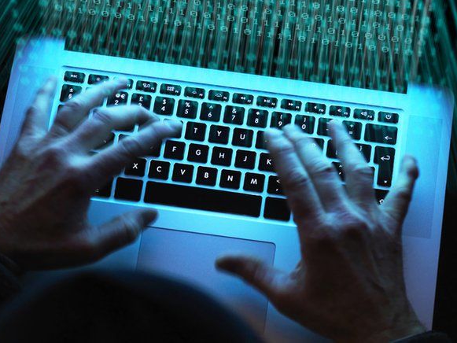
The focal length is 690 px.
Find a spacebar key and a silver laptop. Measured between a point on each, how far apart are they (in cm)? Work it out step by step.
Spacebar key: at (202, 198), depth ≈ 54.1 cm
Silver laptop: at (238, 167), depth ≈ 54.4 cm
Difference in the image plane ≈ 3.7 cm
Depth difference = 54.4 - 54.1 = 0.3 cm
Total distance = sqrt(difference in the image plane^2 + depth difference^2) = sqrt(3.7^2 + 0.3^2) = 3.7 cm
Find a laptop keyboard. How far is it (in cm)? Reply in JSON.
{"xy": [231, 145], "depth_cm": 54.7}
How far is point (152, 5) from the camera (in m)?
0.573
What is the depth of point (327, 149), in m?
0.549
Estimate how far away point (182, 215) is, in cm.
53.8
